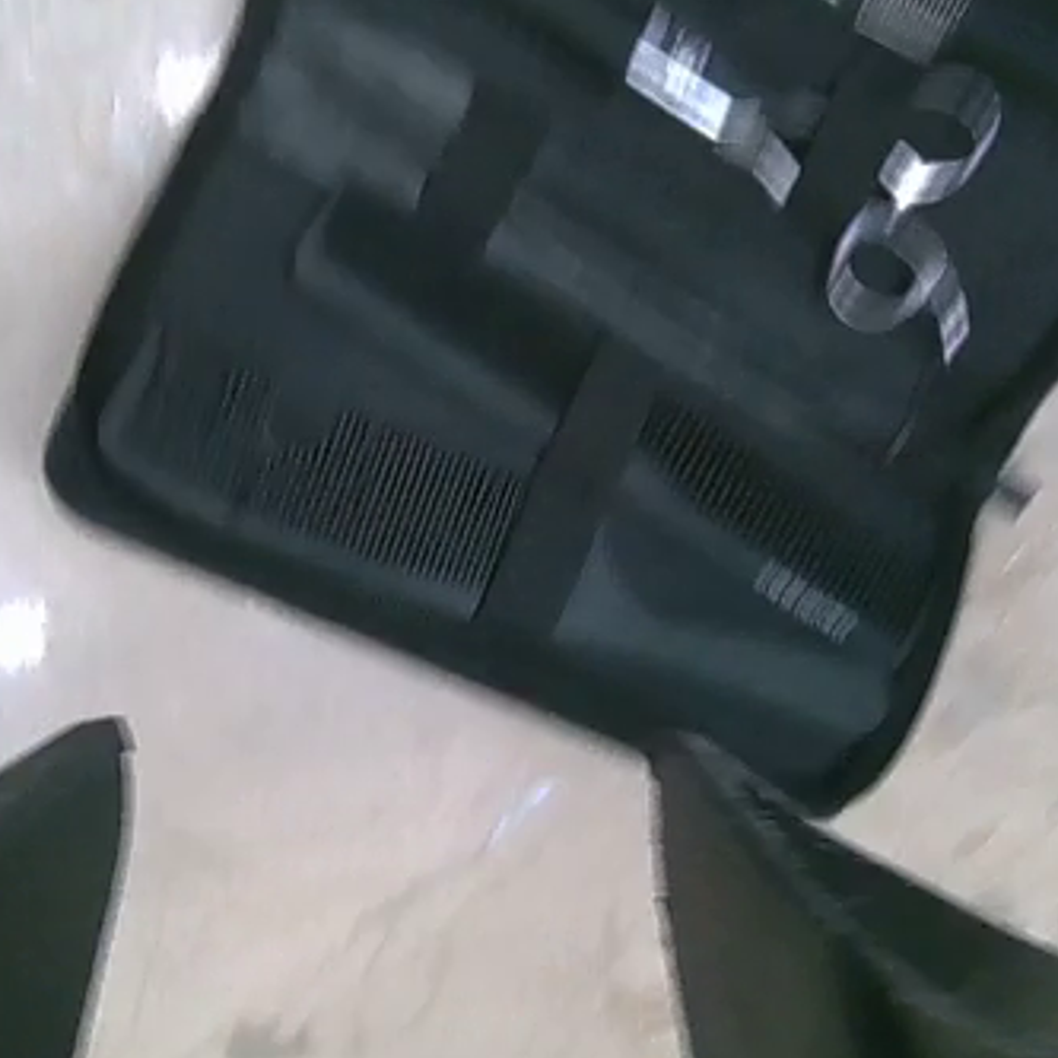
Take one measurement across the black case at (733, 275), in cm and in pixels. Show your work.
Real size ≈ 21.3 cm
Edges: (234, 55), (1033, 408)
Apparent size = √((1033 - 234)² + (408 - 55)²) = 874 px
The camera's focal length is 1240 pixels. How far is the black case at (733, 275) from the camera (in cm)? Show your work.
Depth = focal length × real size / apparent size = 1240 × 21.3 / 874 = 30.2 cm
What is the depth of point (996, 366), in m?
0.31
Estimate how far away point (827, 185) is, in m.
0.29
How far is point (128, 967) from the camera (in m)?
0.31
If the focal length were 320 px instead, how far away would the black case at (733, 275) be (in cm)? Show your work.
Depth = focal length × real size / apparent size = 320 × 21.3 / 874 = 7.8 cm
